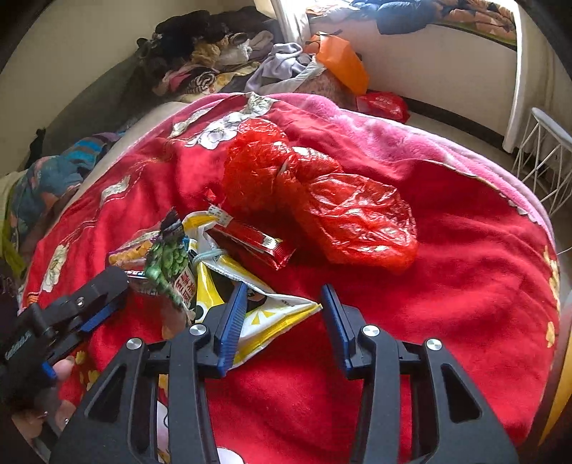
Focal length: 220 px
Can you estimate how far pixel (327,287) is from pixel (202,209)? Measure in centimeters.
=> 12.5 centimetres
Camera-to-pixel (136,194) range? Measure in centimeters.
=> 26.5 centimetres
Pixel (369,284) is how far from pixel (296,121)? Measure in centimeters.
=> 17.2 centimetres
